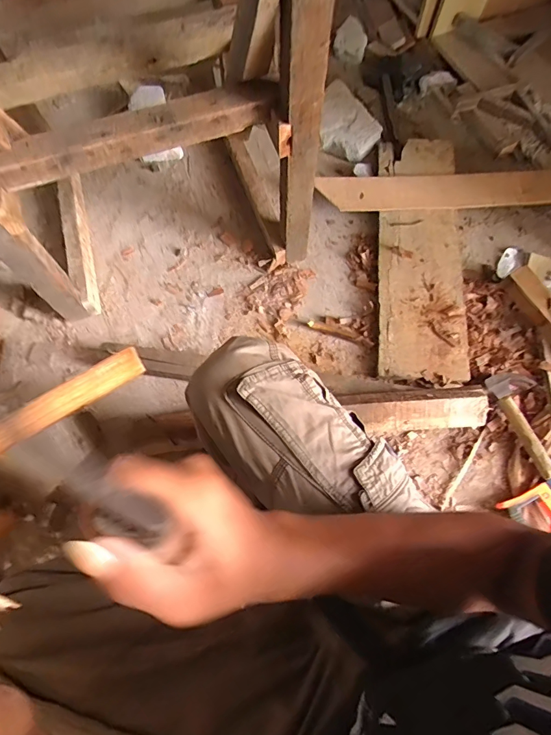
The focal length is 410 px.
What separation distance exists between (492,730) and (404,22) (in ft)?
5.354

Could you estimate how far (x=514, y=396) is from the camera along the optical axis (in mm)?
843

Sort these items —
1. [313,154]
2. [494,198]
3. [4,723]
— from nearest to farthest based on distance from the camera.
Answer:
1. [4,723]
2. [313,154]
3. [494,198]

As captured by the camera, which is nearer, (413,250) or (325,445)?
(325,445)

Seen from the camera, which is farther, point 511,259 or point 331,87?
point 331,87

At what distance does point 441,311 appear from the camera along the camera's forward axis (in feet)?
2.965

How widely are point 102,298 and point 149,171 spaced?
390mm

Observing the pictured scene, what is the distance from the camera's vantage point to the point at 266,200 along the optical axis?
997 millimetres

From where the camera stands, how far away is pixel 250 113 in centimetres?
68.4

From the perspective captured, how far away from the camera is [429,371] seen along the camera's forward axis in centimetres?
85.0

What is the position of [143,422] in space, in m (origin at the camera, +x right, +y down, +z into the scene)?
(-0.245, 0.103, 0.755)

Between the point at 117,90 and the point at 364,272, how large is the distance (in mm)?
917

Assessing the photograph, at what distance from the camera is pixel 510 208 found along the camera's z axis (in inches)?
41.22

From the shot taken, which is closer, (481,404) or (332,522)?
(332,522)

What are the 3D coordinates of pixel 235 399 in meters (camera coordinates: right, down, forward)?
(-0.044, 0.035, 0.448)

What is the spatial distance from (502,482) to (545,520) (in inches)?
3.73

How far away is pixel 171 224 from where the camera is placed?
1044 millimetres

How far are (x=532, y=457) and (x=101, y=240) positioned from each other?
42.39 inches

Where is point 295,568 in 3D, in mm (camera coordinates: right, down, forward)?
(12, 125, 249)

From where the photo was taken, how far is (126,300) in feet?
3.175

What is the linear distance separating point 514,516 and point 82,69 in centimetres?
110.7

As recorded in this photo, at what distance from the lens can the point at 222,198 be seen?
107.1 cm

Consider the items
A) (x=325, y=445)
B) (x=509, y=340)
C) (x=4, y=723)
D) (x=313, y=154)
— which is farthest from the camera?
(x=509, y=340)
